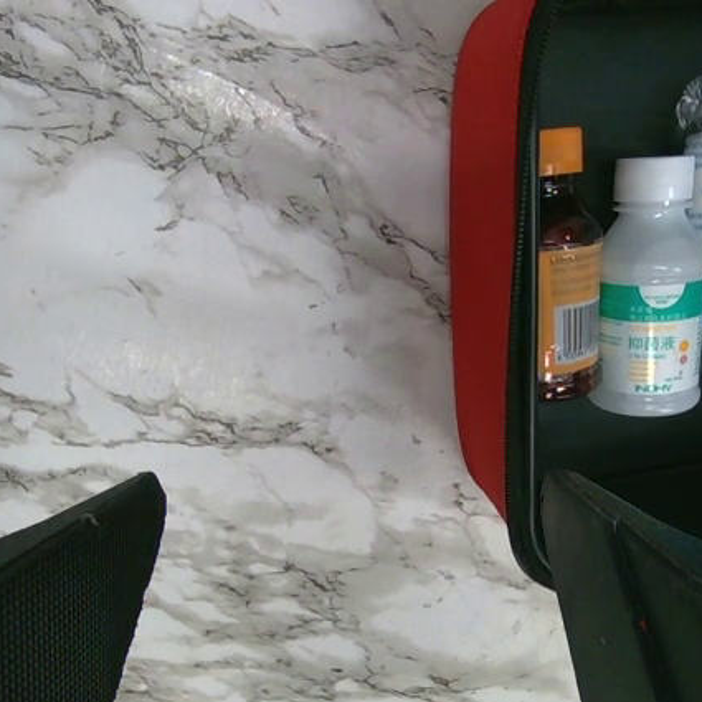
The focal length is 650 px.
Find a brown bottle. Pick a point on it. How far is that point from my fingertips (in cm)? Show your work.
Where the fingertips would meet: at (352, 485), depth ≈ 14.9 cm
Brown bottle: at (570, 235), depth ≈ 23.5 cm
Ahead = object depth - fingertip depth = 23.5 - 14.9 = 8.6 cm
Right of the fingertips ≈ 7.5 cm
Down from the fingertips ≈ -8.0 cm
Straight-line distance = sqrt(ahead^2 + right^2 + down^2) = sqrt(8.6^2 + 7.5^2 + (-8.0)^2) = 13.9 cm
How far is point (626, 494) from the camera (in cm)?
30.6
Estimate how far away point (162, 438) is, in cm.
28.8
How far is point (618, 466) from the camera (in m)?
0.32
